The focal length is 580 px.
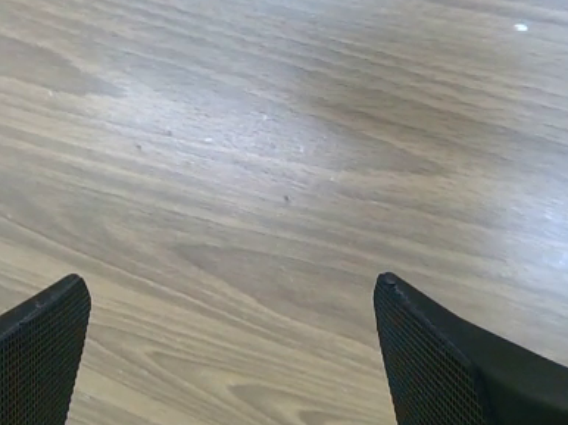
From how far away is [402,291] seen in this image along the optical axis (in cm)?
13.1

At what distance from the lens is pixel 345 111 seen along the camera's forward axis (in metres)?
0.215

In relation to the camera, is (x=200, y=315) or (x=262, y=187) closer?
(x=262, y=187)

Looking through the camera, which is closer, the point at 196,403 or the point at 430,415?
the point at 430,415

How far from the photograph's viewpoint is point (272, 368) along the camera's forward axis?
27.0cm

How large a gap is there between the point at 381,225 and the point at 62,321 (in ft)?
0.444

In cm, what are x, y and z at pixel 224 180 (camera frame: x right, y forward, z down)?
(-2.5, 24.0, -1.3)

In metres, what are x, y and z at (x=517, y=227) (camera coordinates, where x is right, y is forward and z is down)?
(0.084, 0.214, 0.005)

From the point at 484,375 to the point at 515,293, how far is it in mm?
151

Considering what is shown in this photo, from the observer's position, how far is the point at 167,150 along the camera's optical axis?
0.243 m

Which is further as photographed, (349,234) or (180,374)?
(180,374)

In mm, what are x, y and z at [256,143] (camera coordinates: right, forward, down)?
(-11, 230, -27)

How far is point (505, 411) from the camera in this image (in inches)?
2.92

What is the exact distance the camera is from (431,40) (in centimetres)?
19.8

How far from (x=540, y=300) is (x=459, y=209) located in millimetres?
47

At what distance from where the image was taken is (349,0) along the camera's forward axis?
20.0 cm

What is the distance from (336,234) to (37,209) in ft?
0.481

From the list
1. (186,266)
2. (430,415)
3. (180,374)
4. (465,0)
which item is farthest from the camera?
(180,374)

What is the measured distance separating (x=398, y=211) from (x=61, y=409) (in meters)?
0.143

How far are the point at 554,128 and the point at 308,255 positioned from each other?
0.337 feet

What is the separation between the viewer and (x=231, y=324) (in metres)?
0.267

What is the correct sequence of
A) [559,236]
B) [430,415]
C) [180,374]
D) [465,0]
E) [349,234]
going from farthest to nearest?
[180,374] > [349,234] > [559,236] > [465,0] > [430,415]

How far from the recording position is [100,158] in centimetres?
25.3
